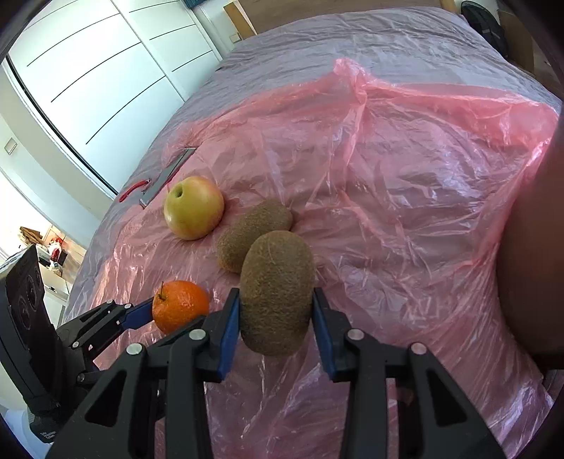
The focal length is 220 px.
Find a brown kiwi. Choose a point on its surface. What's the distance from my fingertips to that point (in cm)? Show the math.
Where the fingertips would meet: at (277, 296), depth ≈ 12.9 cm
Brown kiwi: at (279, 271), depth ≈ 10.5 cm
Ahead = object depth - fingertip depth = 10.5 - 12.9 = -2.4 cm
Right of the fingertips ≈ 0.1 cm
Down from the fingertips ≈ -2.0 cm
Distance = √(ahead² + right² + down²) = √((-2.4)² + 0.1² + (-2.0)²) = 3.1 cm
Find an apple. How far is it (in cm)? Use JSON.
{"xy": [194, 204], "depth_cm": 20.9}
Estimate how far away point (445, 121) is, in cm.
14.6
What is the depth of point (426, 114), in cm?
16.0
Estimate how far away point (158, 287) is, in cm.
21.2
